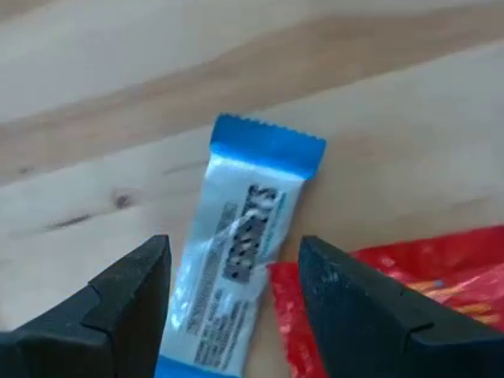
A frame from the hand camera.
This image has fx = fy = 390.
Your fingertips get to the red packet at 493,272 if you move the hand 77 mm right, 8 mm down and 4 mm forward.
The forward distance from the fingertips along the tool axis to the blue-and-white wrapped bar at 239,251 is 12 mm.
